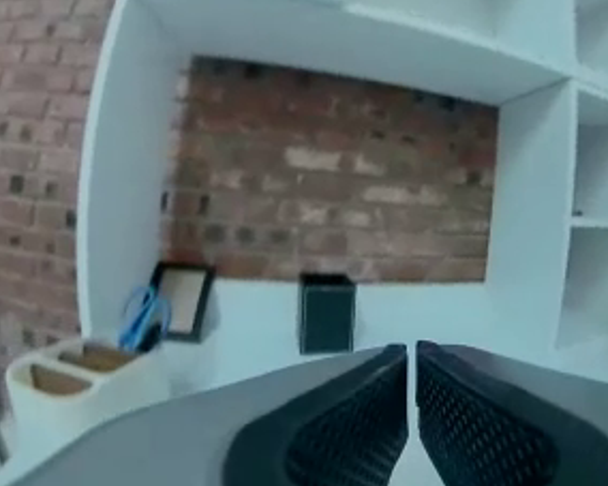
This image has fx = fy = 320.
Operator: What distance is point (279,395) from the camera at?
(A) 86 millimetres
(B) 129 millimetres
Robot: A
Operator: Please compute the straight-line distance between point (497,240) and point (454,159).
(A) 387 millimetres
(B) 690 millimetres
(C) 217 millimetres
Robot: C
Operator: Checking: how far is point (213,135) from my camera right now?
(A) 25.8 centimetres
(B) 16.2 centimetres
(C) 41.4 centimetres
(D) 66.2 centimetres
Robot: D
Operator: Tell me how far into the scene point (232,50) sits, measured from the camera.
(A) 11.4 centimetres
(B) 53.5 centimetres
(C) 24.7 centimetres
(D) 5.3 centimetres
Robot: B
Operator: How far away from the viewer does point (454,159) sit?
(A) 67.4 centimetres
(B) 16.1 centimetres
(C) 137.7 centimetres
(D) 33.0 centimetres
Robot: A
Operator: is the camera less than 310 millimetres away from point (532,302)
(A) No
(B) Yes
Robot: A
